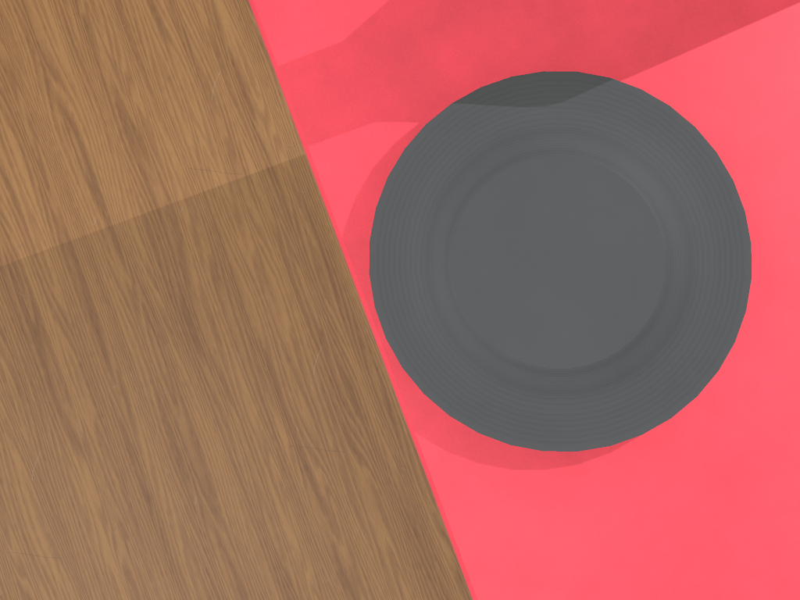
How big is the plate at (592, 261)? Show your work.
True size ≈ 18.1 cm
Edges: (369, 261), (751, 261)
Apparent size = 751 - 369 = 382 px
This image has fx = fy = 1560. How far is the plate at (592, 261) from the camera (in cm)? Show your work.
Depth = focal length × true size / apparent size = 1560 × 18.1 / 382 = 73.9 cm
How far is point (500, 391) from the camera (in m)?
0.74
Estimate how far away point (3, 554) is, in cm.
155.7
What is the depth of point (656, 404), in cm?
73.7
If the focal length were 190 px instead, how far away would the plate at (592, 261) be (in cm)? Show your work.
Depth = focal length × true size / apparent size = 190 × 18.1 / 382 = 9.0 cm
